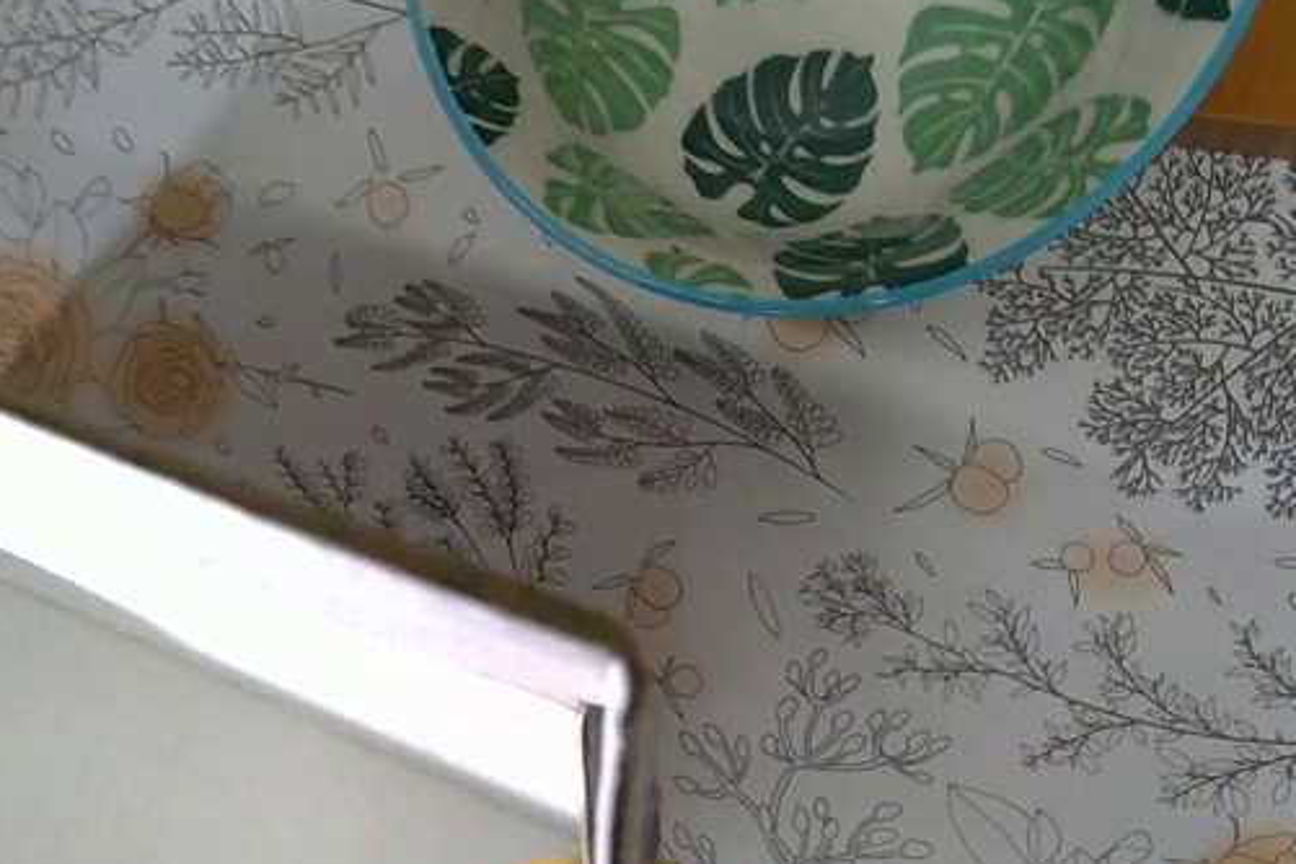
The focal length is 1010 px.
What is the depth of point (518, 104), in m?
0.16
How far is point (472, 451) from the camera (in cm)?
21.6
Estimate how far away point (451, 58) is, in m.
0.16
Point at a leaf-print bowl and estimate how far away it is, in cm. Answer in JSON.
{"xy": [759, 107], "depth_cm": 18.8}
